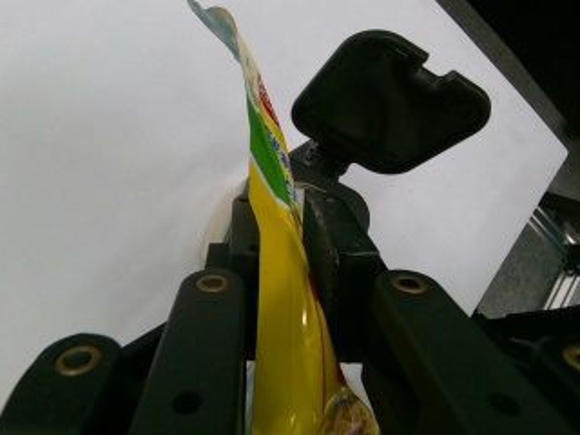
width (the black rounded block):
3 inches
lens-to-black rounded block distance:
7 inches
